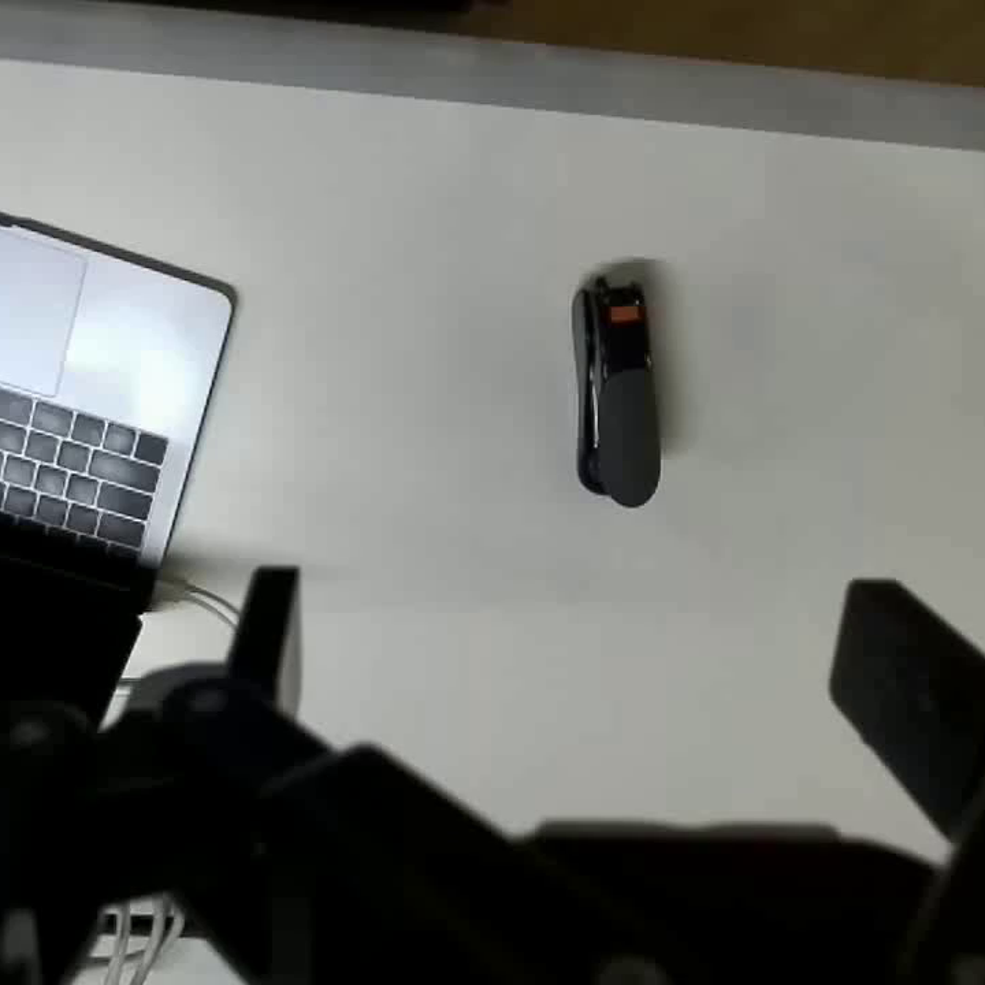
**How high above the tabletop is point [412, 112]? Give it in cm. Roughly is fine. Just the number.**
0

